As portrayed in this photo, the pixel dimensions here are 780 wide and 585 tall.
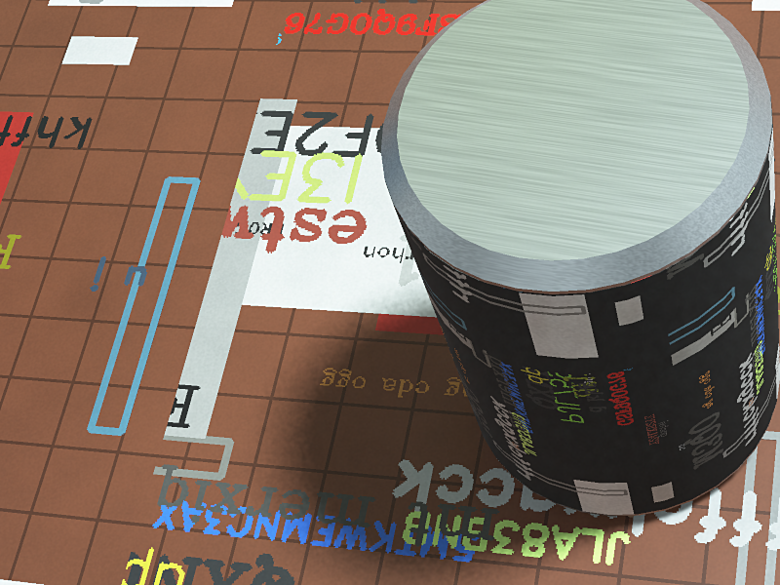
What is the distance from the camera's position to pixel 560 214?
0.289m

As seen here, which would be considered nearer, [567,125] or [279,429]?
[567,125]

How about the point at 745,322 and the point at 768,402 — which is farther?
the point at 768,402

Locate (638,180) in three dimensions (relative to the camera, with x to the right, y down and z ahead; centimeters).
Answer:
(4.5, -2.0, 28.9)

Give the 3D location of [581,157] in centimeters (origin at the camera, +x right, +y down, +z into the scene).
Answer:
(3.5, -2.5, 29.4)

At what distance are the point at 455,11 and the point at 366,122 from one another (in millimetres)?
45

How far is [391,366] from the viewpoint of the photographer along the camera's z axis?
40.8 cm

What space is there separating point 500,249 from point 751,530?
0.118 m

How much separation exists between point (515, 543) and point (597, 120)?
12.1cm

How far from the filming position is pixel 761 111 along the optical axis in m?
0.293

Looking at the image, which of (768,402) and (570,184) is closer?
(570,184)

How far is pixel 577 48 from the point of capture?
1.008 feet

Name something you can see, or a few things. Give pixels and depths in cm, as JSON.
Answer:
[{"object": "can", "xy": [597, 240], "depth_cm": 28.4}]

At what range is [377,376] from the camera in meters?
0.408

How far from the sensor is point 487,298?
296 mm

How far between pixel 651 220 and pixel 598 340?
0.028m

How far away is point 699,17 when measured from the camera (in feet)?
1.000

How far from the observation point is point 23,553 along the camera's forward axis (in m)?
0.404
